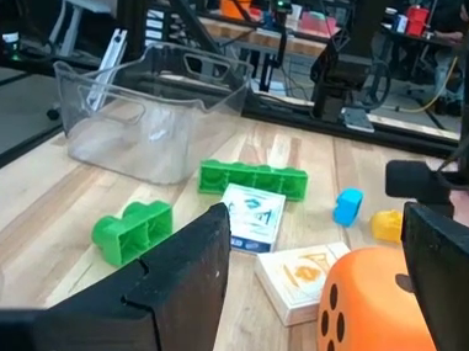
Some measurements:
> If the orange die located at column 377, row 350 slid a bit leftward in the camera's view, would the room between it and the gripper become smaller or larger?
Smaller
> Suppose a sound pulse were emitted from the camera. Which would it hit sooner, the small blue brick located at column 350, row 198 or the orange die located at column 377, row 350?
The orange die
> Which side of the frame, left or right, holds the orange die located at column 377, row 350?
Right
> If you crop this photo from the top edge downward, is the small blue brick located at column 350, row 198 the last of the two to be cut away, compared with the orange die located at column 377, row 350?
No
